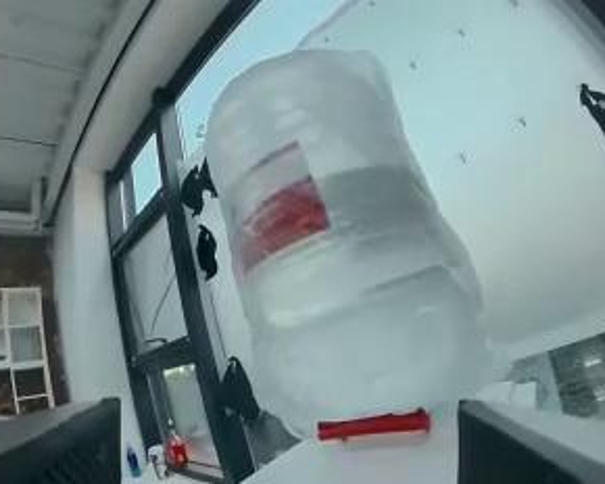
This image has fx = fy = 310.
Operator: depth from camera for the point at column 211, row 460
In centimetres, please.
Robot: 145.3 centimetres
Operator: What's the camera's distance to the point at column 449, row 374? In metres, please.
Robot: 0.254 metres
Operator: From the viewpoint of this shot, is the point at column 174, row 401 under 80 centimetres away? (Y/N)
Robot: N
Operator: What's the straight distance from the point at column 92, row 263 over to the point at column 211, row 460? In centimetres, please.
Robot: 158.0 centimetres
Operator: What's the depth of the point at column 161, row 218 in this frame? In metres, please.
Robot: 1.752 metres
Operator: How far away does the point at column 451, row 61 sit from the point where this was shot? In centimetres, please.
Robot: 78.8 centimetres
